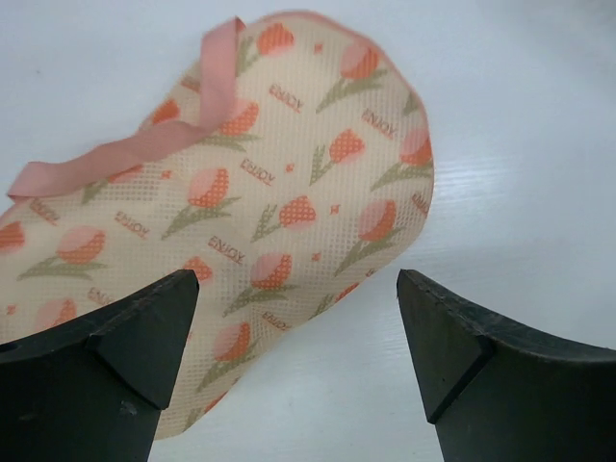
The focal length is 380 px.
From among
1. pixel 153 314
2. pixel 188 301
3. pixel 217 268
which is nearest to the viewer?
pixel 153 314

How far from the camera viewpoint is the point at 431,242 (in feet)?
0.896

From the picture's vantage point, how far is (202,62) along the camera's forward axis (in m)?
0.220

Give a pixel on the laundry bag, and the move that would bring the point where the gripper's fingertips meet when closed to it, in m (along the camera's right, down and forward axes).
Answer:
(290, 173), offset (-0.006, -0.054, 0.076)

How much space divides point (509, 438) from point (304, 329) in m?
0.206

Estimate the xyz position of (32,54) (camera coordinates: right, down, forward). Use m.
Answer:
(-0.195, -0.127, 0.261)

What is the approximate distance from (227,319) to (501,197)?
0.211 meters

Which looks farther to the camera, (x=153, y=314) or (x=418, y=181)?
(x=418, y=181)

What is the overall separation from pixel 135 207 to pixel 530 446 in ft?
0.711

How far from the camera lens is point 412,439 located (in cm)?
27.7

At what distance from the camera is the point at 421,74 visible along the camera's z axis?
270 mm

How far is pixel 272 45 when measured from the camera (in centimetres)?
22.6

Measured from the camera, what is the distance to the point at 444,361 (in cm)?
10.3

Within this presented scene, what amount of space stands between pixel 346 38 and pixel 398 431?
273 millimetres

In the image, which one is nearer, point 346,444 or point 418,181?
point 418,181

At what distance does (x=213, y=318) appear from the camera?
0.220m

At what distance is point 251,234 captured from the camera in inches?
8.81

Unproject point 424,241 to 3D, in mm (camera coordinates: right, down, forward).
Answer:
(83, 3, 273)
